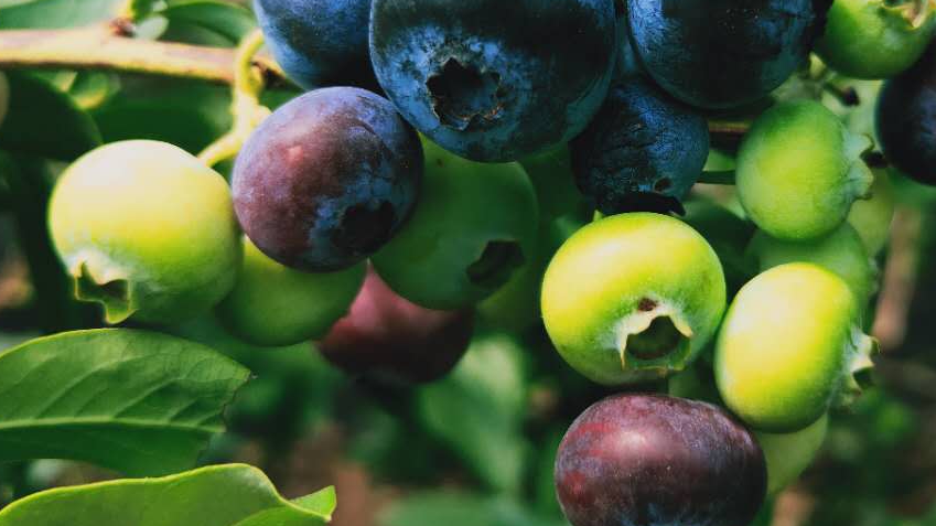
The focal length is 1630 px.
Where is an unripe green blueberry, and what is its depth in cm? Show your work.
Position in the image: (146, 232)
Edge pixels: (62, 174), (228, 289)
Span in pixels = sqrt((228 - 62)^2 + (289 - 174)^2) = 202 px
Actual span ≈ 1.4 cm
Depth = focal length * actual span / span in pixels = 1630 * 1.4 / 202 = 11.3 cm
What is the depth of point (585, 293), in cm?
10.6
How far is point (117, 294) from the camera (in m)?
0.111
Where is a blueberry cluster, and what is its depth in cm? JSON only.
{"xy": [587, 136], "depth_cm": 11.2}
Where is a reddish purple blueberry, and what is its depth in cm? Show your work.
Position in the image: (658, 474)
Edge pixels: (556, 470), (765, 482)
Span in pixels = sqrt((765 - 556)^2 + (482 - 470)^2) = 209 px
Actual span ≈ 1.4 cm
Depth = focal length * actual span / span in pixels = 1630 * 1.4 / 209 = 10.9 cm
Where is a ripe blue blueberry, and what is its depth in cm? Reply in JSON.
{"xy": [494, 36], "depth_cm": 10.1}
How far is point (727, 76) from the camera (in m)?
0.106
